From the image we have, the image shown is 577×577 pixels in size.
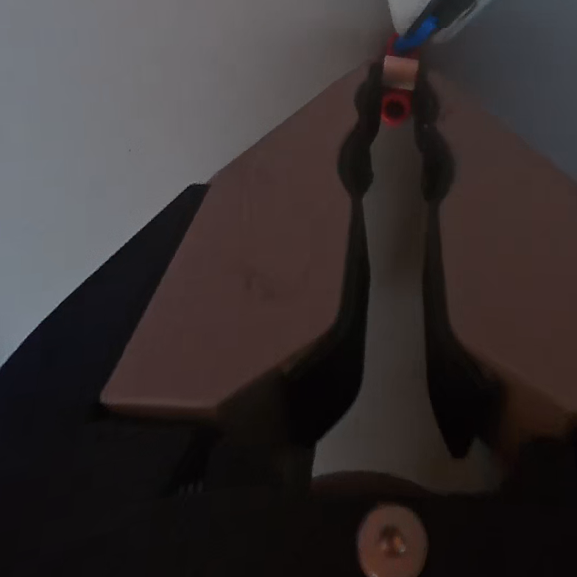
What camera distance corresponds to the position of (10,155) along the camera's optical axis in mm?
150

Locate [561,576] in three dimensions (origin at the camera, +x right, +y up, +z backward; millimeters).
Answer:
(23, -22, -52)

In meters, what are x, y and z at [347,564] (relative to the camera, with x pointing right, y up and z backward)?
(0.006, -0.021, -0.056)

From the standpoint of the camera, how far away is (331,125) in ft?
0.347

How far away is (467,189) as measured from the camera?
9.0cm

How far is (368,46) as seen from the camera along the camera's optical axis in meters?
0.141

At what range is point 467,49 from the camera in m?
0.141

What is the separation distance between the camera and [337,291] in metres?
0.081

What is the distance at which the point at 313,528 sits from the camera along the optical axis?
5.9 cm

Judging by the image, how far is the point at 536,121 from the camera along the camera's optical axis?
0.469 feet

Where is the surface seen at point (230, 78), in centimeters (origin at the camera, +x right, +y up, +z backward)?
(-1.5, 5.3, -14.4)

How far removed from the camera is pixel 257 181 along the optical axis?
9.7 centimetres
